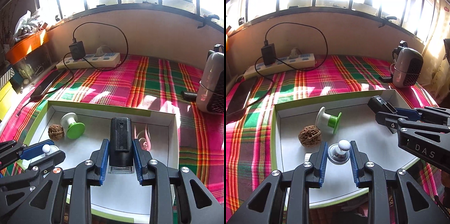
Tell me the distance between the camera and the spot at pixel (141, 160). Answer in inches. Answer: 3.1
From the camera's point of view, is the pink earphone at (145, 137) or the spot at pixel (100, 159) farther away? Answer: pink earphone at (145, 137)
The spot at pixel (136, 196) — depth, in inches? Answer: 4.0
Check: the spot at pixel (169, 143) nearer than 10 in to camera? Answer: yes
Answer this for the image: the spot at pixel (69, 92) closer to the camera than the spot at pixel (102, 197)? Answer: no
In three-dimensional space, how far apart are the pink earphone at (145, 137) and the spot at pixel (169, 143), in inches? Answer: 1.6
Determine whether the spot at pixel (97, 111) is positioned at a distance of less than 10 in from the camera. Answer: yes
How far does the spot at pixel (100, 159) sit from the spot at pixel (97, 111), in inches? Answer: 4.0
